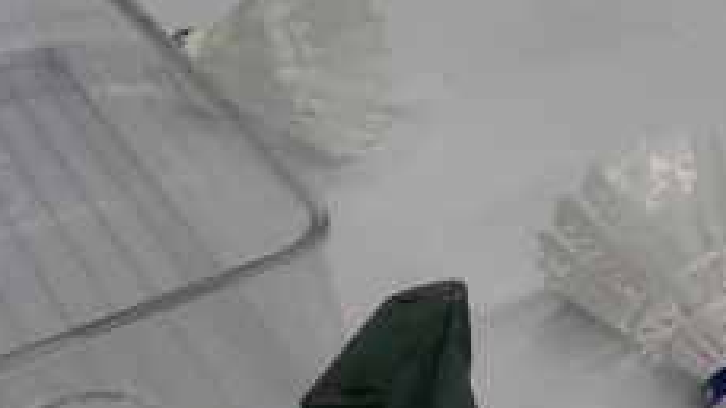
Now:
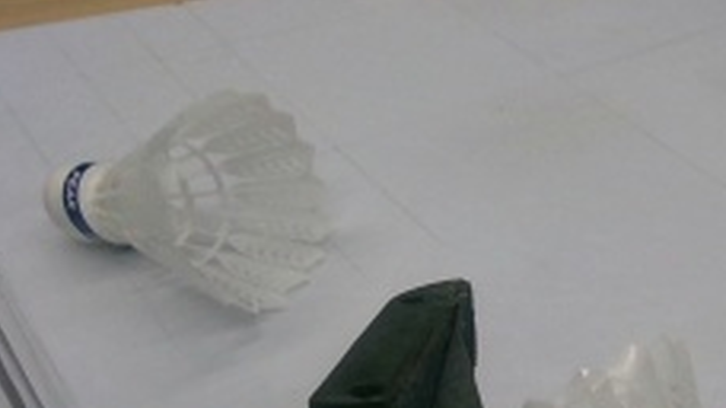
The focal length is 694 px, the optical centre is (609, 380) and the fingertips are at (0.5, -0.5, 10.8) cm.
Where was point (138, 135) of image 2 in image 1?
[229, 1]
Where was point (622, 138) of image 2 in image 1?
[653, 38]
